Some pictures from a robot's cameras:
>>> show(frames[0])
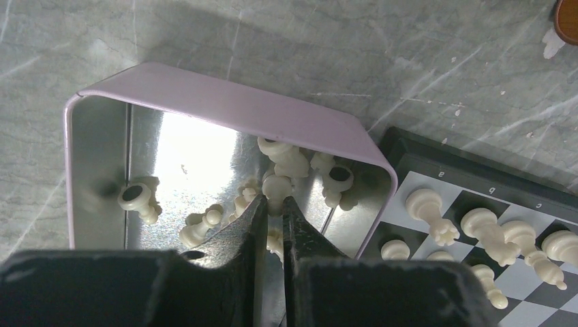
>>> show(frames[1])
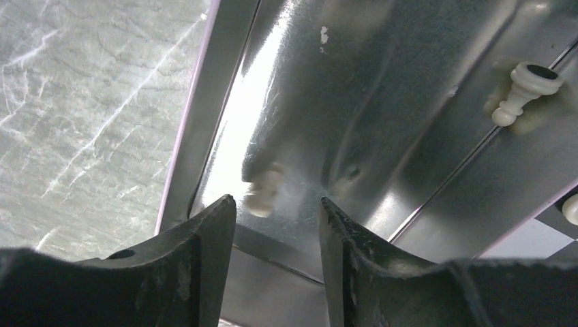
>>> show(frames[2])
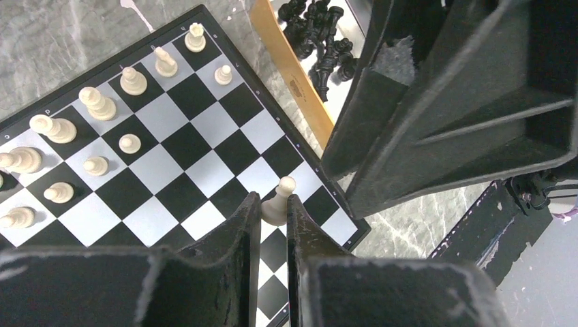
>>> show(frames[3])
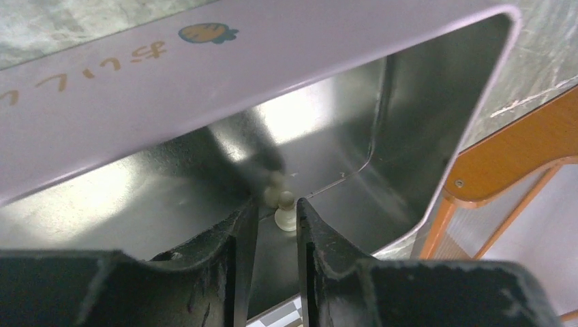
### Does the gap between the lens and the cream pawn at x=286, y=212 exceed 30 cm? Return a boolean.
False

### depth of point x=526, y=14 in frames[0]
It's roughly 12.8 cm from the lens.

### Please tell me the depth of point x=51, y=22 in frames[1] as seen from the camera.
Its depth is about 13.7 cm.

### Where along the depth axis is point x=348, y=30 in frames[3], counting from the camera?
6.0 cm, roughly.

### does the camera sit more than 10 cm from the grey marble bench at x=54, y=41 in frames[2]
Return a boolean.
True

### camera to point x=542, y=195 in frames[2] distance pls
Roughly 42.4 cm.

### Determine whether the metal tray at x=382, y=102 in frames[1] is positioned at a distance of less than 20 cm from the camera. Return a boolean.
True

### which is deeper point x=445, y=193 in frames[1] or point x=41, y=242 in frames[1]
Point x=41, y=242 in frames[1].

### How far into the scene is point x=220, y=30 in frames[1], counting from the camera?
12.6 cm.

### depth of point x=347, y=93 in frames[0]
The depth is 14.2 cm.

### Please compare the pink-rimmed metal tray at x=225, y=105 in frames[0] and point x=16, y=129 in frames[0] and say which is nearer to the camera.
It's the pink-rimmed metal tray at x=225, y=105 in frames[0].

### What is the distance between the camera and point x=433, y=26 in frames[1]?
Roughly 11.2 cm from the viewpoint.

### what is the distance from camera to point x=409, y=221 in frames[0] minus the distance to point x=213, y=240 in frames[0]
It's 7.1 cm deeper.

